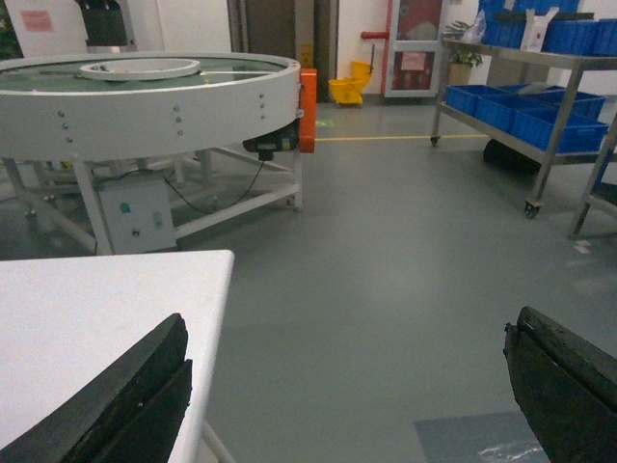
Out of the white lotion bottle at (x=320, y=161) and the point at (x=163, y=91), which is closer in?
not in frame
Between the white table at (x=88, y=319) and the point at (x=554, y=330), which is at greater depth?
the white table at (x=88, y=319)
